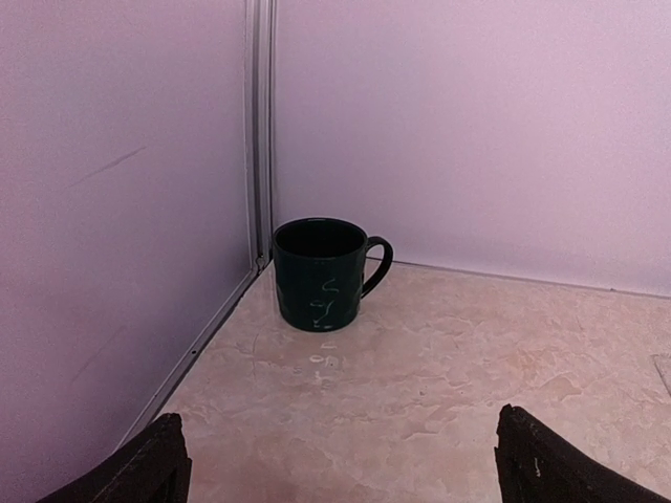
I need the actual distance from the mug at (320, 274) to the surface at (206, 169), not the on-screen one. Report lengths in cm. Roughly 17.3 cm.
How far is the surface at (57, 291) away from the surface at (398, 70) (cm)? Roughly 41.1 cm.
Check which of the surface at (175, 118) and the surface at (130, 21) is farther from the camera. The surface at (175, 118).
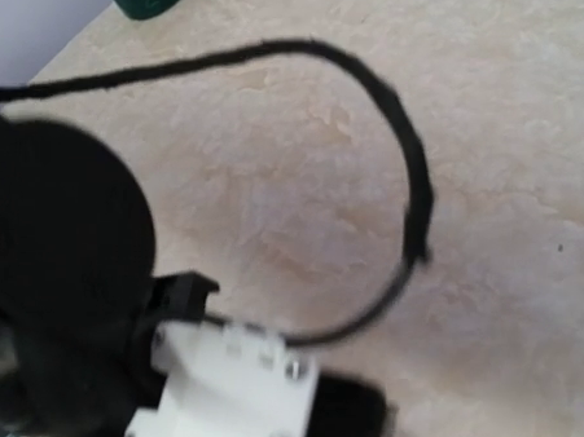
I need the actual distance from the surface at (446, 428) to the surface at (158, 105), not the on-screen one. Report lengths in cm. Roughly 41.9 cm.
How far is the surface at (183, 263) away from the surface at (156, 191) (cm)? Roughly 9.0 cm.
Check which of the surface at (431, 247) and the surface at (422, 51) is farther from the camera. The surface at (422, 51).
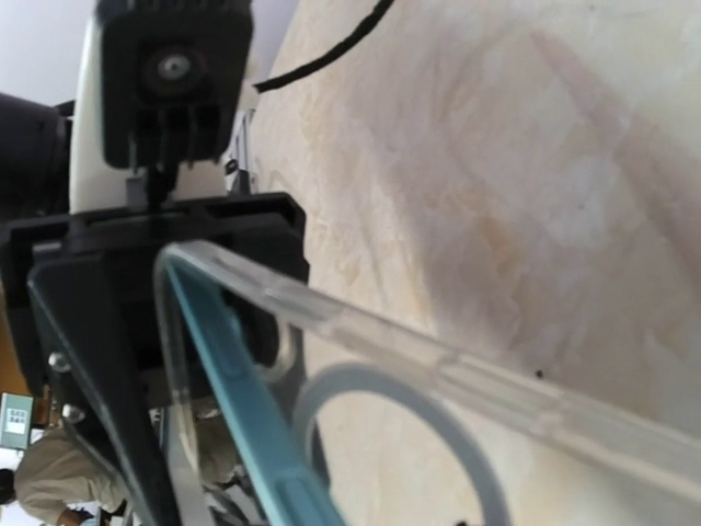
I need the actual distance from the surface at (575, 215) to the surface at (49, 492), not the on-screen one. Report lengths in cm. Roughly 304.9 cm.
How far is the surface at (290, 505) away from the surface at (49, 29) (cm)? Roughly 66.5 cm.
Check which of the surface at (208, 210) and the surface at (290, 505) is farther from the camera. The surface at (208, 210).
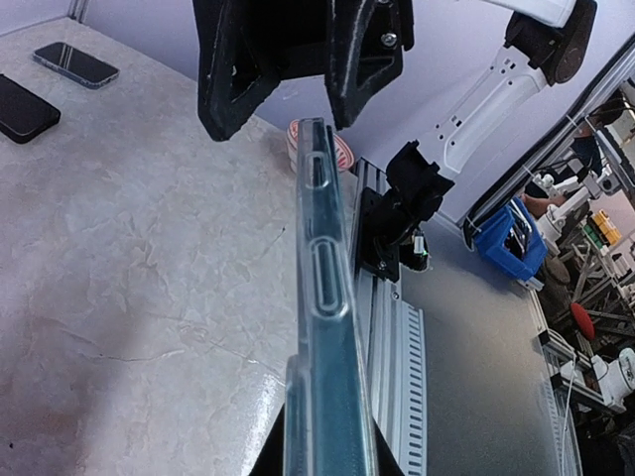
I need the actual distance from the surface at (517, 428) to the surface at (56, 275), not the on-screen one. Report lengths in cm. Roughly 61.2 cm.
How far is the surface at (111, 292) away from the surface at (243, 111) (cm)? Roughly 22.2 cm.
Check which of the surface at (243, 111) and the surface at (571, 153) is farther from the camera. The surface at (571, 153).
